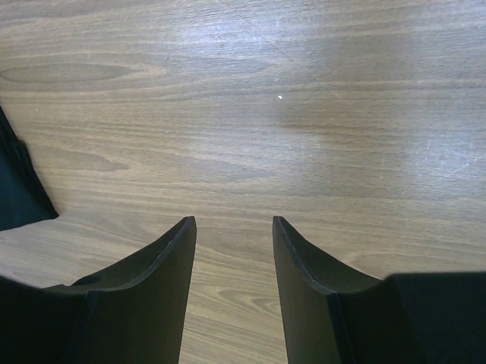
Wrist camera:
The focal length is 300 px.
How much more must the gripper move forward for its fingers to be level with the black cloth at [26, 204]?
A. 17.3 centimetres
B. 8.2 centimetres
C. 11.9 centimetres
C. 11.9 centimetres
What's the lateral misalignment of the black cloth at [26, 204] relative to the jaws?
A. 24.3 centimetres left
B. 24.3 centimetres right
A. 24.3 centimetres left
